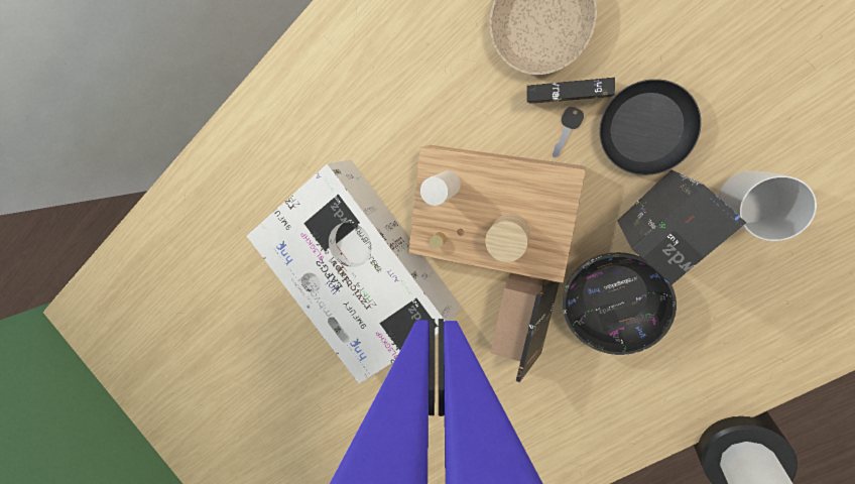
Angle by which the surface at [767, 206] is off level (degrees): 0°
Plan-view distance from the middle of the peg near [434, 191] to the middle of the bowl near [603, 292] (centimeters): 21.3 centimetres
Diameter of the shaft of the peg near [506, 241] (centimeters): 4.0 centimetres
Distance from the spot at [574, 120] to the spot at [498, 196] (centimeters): 11.1 centimetres
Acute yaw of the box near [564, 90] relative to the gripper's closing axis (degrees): 4°
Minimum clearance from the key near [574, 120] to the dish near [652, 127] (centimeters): 2.0 centimetres
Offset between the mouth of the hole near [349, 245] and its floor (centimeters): 1.7 centimetres
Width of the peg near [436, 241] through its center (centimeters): 1.5 centimetres
